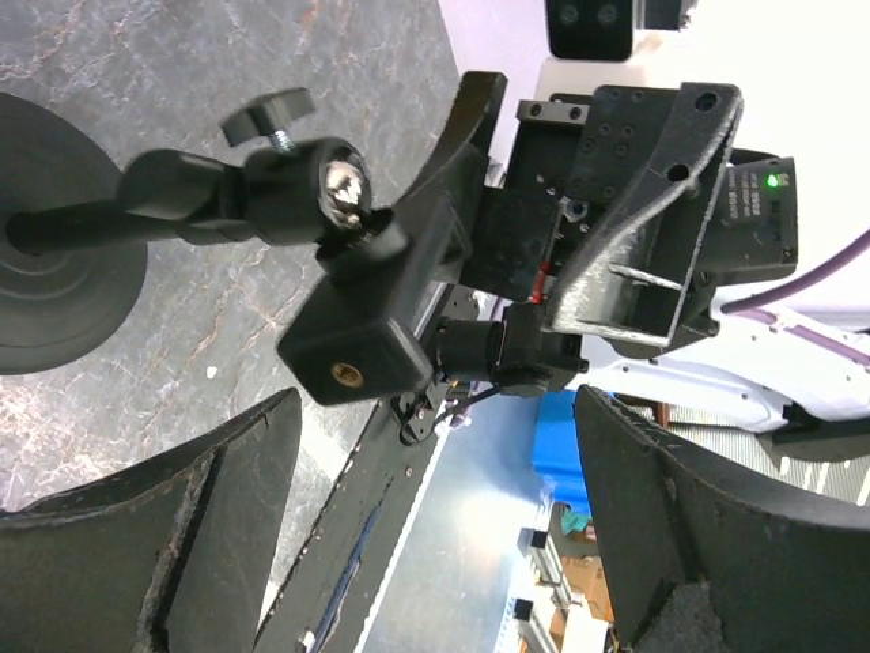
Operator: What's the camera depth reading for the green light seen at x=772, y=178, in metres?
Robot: 0.252 m
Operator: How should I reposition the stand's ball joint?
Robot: Support the mounted part, loosen the knob, adjust the angle, then tighten it again.
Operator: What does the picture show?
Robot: A black stand with a ball joint and round base on a grey veined surface, next to a black robotic gripper with a green light, with dark gripper fingers in the foreground.
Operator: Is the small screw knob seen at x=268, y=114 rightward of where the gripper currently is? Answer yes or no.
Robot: no
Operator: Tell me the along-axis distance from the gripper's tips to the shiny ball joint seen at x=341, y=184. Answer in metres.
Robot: 0.033 m
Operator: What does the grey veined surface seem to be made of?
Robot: Marble or a stone-look material
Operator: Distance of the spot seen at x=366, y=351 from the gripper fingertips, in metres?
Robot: 0.029 m
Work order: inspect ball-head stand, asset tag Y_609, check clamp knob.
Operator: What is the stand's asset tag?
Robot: Y_609
